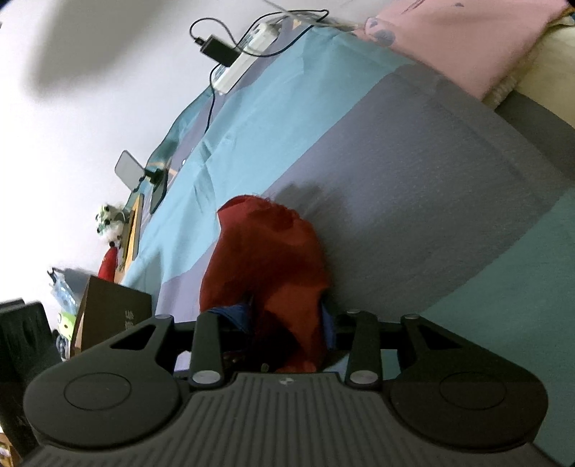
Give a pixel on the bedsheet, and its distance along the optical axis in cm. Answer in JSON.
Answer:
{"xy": [413, 200], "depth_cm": 14.3}

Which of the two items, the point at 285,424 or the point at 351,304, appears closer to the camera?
the point at 285,424

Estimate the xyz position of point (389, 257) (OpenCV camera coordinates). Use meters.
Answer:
(0.057, 0.014, 0.143)

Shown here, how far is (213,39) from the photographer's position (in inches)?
14.31

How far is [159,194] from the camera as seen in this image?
527 millimetres

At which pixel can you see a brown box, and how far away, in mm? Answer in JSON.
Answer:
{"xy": [111, 308], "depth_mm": 315}

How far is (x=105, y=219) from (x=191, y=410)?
79.0 cm

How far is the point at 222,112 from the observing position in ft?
1.26

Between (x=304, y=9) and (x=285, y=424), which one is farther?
(x=304, y=9)

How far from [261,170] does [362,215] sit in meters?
0.14

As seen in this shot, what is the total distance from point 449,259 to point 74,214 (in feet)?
2.98

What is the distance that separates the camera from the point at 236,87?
1.362 feet

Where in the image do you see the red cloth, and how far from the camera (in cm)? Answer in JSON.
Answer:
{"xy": [266, 266], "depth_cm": 13.0}

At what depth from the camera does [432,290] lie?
0.12 metres

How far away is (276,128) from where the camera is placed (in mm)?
273

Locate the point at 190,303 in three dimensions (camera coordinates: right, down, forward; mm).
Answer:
(-109, 79, 278)

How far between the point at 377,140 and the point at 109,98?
595 millimetres

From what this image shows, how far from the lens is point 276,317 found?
120mm

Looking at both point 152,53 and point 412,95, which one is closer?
point 412,95

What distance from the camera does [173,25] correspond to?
0.38m

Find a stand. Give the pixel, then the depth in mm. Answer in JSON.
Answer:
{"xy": [132, 170], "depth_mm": 502}
